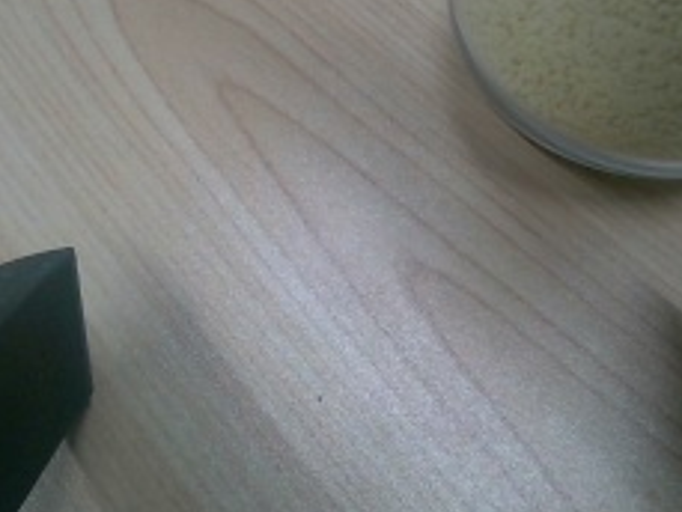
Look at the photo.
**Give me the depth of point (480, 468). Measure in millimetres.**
about 101 mm

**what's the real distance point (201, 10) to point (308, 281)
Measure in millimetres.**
about 68 mm

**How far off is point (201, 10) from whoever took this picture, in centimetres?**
about 14 cm

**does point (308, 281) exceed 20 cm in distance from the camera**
no

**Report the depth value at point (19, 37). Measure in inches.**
about 5 in

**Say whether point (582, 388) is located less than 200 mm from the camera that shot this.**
yes

